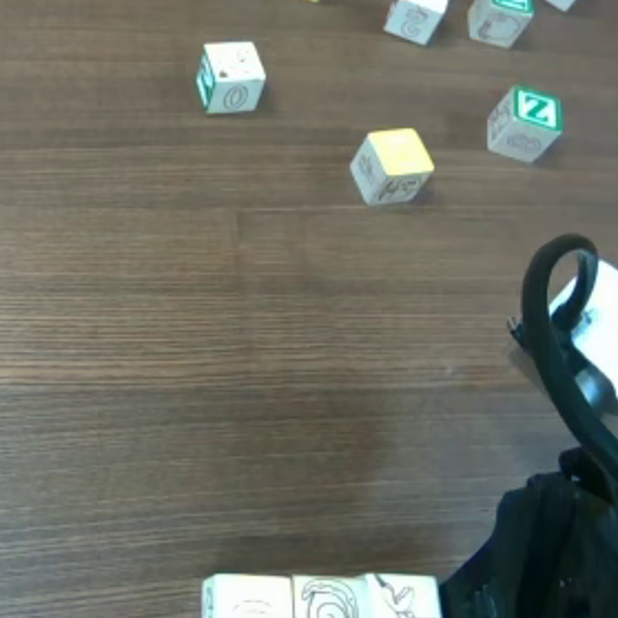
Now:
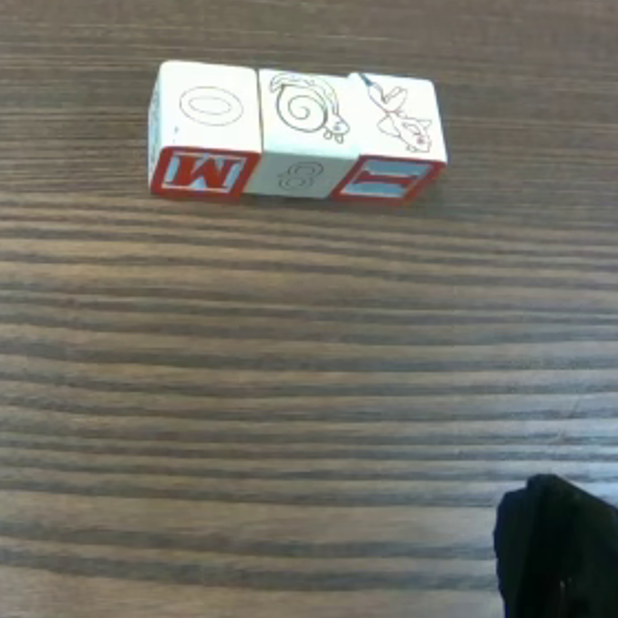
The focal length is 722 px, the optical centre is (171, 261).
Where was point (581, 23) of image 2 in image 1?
[551, 439]
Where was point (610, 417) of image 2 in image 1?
out of view
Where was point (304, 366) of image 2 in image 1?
out of view
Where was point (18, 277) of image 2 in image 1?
out of view
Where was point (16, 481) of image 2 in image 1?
out of view
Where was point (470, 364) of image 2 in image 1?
out of view
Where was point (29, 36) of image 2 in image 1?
[99, 520]
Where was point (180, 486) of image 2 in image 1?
out of view
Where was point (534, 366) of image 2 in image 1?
out of view
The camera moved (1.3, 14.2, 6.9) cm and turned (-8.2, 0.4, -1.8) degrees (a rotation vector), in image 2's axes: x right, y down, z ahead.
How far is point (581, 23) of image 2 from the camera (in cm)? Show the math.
Match in image 1: (551, 439)
Lens distortion: small
Without the rotation = (551, 439) rotated by (8.2, -0.4, 1.8) degrees = (531, 343)
Disparity in y = 343 - 23 = 320 px
Pixels from centre = 343 - 261 = 82 px
Depth = (focal length * move down - pixels from centre * move ahead) / disparity = (722 * 14.2 - 82 * 6.9) / 320 = (10252.4 - 565.8) / 320 = 9686.6 / 320 = 30.3 cm
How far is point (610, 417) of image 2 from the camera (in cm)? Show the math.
Match in image 1: out of view, so can't triangulate
Estimated depth ≈ 23.1 cm
